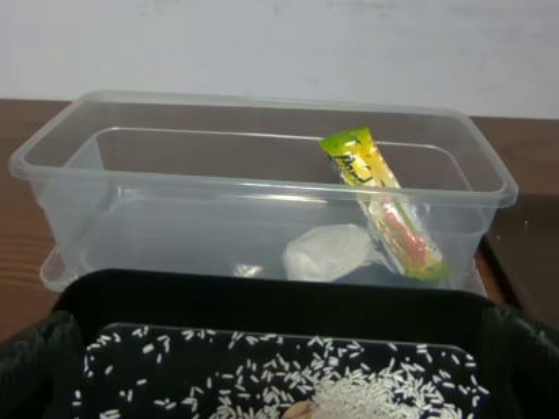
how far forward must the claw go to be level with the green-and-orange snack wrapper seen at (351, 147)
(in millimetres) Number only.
245
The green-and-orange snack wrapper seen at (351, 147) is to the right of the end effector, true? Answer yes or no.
Yes.
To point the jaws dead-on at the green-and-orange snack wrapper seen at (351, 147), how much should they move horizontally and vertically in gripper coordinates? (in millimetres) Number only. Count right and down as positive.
57, 59
